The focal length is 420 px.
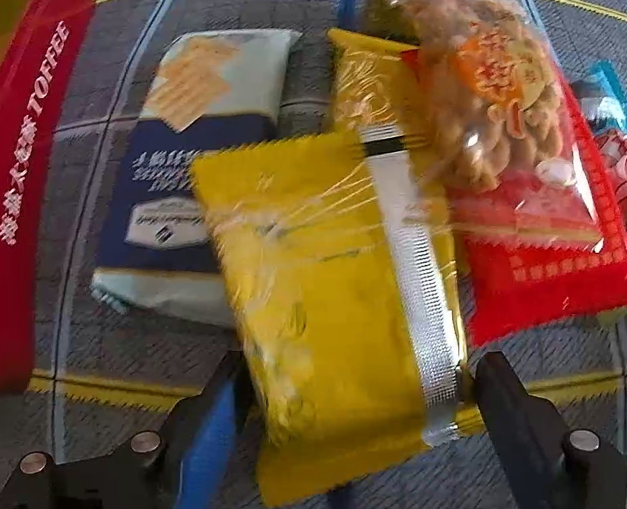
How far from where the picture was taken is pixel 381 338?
101mm

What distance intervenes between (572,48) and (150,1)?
23.5 centimetres

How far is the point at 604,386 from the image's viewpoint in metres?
0.11

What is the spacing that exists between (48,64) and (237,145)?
118 millimetres

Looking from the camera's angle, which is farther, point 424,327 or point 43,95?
point 43,95

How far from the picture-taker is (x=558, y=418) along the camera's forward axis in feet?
0.25

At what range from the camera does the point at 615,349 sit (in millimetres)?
117

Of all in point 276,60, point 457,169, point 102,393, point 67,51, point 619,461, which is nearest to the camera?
point 619,461

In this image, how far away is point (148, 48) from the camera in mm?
177

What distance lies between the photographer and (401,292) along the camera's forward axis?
10.3cm

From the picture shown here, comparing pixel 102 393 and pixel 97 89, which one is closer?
pixel 102 393

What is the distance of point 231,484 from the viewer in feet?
0.36

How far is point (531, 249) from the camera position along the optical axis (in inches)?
4.02

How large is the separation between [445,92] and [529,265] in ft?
0.17

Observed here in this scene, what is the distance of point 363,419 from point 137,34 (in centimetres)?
20.7

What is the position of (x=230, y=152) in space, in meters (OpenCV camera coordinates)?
(-0.024, -0.029, 0.115)

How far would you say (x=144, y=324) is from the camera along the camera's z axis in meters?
0.13

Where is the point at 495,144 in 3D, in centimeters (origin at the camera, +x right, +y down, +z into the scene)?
(4.6, -2.8, 9.6)

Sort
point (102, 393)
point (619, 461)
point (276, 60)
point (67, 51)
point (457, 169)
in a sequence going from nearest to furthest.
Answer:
point (619, 461) < point (457, 169) < point (102, 393) < point (276, 60) < point (67, 51)

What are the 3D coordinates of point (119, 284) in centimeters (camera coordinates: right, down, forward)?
(-6.1, 0.9, 12.0)

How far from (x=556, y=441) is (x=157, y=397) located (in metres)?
0.11

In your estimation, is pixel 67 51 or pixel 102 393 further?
pixel 67 51

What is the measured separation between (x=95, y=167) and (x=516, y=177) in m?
0.16
